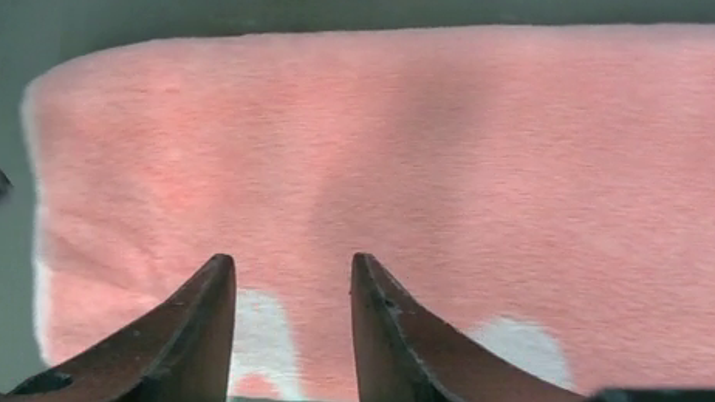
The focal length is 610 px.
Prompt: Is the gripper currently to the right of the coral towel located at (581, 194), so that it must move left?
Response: No.

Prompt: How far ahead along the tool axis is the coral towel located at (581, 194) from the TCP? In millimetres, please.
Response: ~25 mm.

